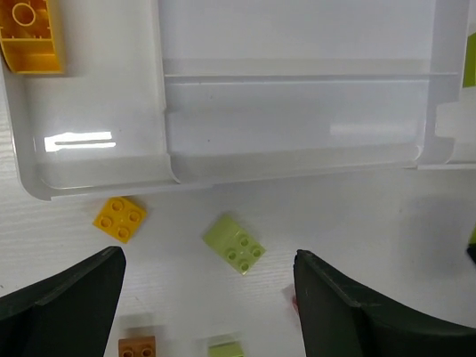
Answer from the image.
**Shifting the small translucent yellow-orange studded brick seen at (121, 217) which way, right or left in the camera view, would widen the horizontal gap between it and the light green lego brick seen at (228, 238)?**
left

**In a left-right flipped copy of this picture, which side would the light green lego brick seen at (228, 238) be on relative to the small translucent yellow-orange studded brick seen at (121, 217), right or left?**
left

